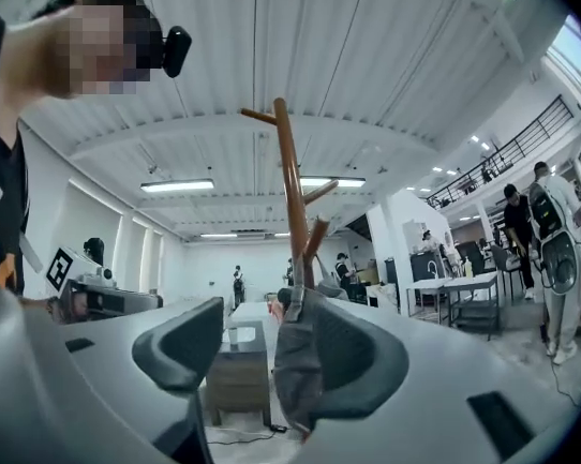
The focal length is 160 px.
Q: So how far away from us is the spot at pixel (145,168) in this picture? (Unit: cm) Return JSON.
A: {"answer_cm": 182}
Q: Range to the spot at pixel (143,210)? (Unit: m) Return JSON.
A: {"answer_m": 2.75}
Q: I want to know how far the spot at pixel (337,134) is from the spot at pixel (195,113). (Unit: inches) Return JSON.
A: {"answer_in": 63}
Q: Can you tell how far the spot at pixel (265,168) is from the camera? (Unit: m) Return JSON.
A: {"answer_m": 2.43}
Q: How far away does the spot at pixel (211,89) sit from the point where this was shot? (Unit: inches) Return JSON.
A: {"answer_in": 42}
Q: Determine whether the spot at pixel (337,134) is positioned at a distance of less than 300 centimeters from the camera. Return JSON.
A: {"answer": true}
